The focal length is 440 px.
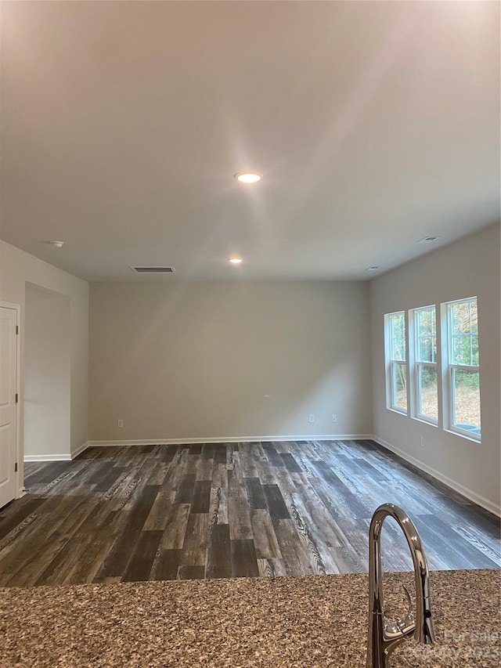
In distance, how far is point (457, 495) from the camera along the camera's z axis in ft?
14.7

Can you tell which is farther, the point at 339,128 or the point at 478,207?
the point at 478,207

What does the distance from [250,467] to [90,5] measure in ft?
16.9

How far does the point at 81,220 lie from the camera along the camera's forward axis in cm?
364

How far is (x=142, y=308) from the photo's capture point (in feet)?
23.6

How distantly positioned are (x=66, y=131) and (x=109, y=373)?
5.43 metres

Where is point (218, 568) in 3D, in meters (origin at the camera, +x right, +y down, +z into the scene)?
(-0.22, 1.62, 3.04)

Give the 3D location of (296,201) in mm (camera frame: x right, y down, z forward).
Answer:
(336, -969, 3242)

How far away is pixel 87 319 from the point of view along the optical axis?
7062 mm

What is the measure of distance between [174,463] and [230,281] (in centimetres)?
300

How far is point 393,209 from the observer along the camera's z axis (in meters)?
3.48

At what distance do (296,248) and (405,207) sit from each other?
1.61m

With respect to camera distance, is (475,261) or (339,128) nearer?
(339,128)

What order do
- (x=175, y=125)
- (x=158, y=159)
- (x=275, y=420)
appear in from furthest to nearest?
(x=275, y=420) > (x=158, y=159) > (x=175, y=125)

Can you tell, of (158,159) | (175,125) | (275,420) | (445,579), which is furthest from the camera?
(275,420)

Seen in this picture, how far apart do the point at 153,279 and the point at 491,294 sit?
4751 mm

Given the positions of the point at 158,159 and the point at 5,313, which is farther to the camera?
the point at 5,313

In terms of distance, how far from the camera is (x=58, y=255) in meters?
4.99

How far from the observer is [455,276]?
15.3 feet

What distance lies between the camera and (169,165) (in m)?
2.56

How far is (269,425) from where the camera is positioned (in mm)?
7273

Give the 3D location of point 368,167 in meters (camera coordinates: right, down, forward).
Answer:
(0.70, -0.99, 2.63)

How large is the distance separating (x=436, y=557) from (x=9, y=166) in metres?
3.77
